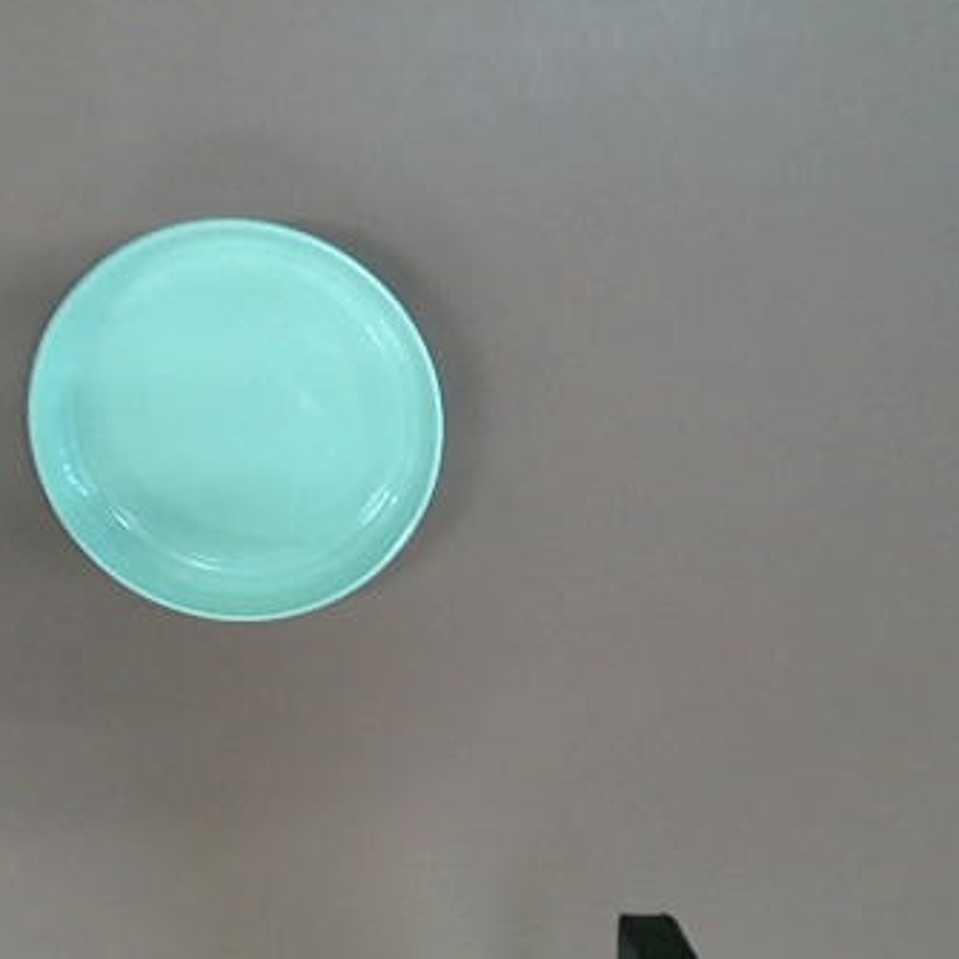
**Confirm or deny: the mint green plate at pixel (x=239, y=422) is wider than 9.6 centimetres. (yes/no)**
Yes

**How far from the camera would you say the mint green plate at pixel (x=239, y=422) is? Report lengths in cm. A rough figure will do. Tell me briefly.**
Looking through the camera, the mint green plate at pixel (x=239, y=422) is about 55 centimetres away.

